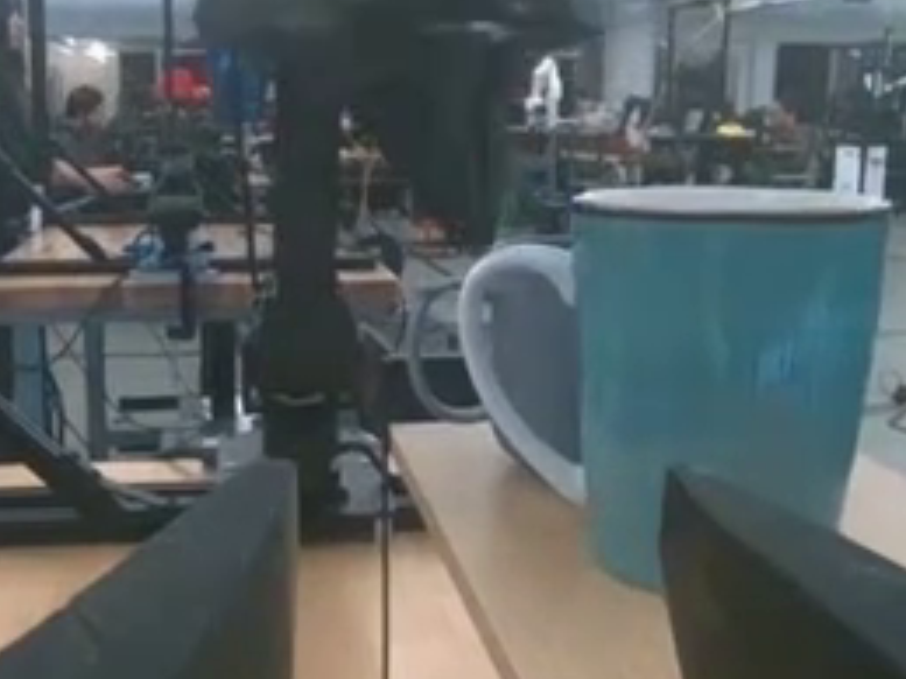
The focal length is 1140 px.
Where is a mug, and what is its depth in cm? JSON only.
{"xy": [715, 278], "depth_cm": 31.3}
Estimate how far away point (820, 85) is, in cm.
555.5
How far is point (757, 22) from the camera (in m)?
5.613
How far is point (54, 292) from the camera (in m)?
2.149
